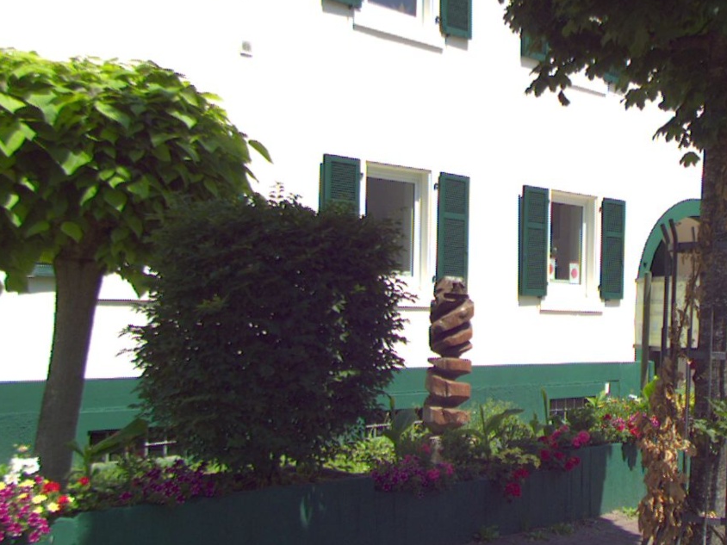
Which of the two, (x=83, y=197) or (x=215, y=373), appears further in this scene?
(x=83, y=197)

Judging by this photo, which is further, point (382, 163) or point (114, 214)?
point (382, 163)

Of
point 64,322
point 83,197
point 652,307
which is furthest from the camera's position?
point 652,307

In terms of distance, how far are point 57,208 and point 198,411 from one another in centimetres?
239

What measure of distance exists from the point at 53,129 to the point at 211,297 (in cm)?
223

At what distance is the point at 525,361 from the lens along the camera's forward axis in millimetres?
12077

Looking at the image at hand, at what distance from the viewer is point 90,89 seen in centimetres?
539

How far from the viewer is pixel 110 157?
5665 millimetres

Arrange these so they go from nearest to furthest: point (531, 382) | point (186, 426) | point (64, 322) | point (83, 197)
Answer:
point (186, 426), point (83, 197), point (64, 322), point (531, 382)

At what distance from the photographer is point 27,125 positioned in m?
5.57

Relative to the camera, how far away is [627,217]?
13429 mm

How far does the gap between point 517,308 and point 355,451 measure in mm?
4474

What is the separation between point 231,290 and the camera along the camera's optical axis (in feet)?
13.2

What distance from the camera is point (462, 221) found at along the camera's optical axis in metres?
11.4

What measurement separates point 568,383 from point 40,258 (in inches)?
325

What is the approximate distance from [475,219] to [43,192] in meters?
7.11

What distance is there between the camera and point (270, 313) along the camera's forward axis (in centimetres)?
419

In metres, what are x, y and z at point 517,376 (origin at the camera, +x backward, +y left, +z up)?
(-11.91, -2.20, -1.42)

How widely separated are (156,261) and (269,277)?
572 mm

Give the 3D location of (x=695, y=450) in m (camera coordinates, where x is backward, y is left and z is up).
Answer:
(-6.11, -2.49, -1.28)

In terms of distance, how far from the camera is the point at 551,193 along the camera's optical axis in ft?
41.3

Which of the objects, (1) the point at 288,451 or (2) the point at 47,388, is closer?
(2) the point at 47,388

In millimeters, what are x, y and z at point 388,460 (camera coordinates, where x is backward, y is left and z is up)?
(-8094, -254, -1724)
